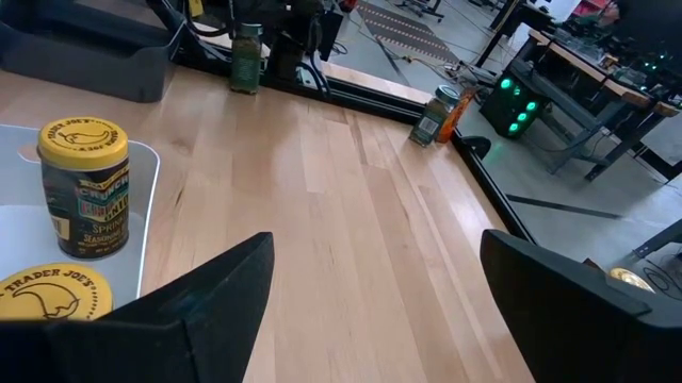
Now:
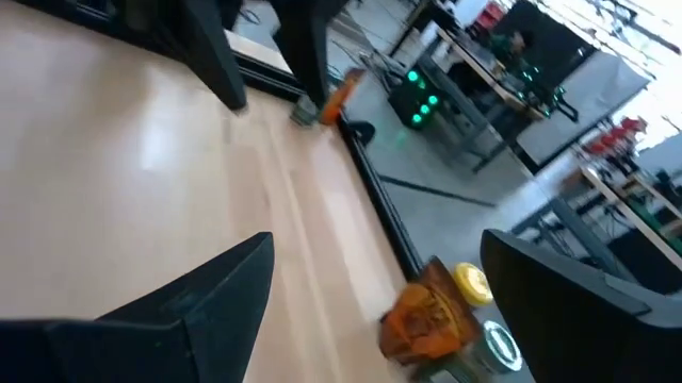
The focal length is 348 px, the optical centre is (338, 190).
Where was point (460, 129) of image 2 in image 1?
[567, 134]
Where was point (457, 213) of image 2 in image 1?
[571, 226]
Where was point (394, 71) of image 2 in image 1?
[484, 81]
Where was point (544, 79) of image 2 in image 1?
[671, 67]
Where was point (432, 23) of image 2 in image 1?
[522, 26]
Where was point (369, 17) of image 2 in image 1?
[450, 30]
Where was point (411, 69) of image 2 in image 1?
[503, 76]
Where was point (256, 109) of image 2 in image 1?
[381, 133]
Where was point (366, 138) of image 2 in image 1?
[482, 153]
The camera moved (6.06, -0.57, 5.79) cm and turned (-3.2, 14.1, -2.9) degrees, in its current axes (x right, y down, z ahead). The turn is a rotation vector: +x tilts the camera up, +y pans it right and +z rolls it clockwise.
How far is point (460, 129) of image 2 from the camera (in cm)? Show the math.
Same point in image 1: (567, 134)
Lens distortion: small
With the camera's turn undone = (567, 134) rotated by (3.2, -14.1, 2.9) degrees = (464, 130)
Parallax in x = 464 - 460 = 4 px, too small to triangulate
Estimated depth ≈ 344.0 cm
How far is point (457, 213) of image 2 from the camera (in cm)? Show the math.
Same point in image 1: (571, 226)
Lens distortion: small
With the camera's turn undone = (571, 226) rotated by (3.2, -14.1, 2.9) degrees = (461, 212)
Parallax in x = 461 - 457 = 4 px, too small to triangulate
Estimated depth ≈ 265.1 cm
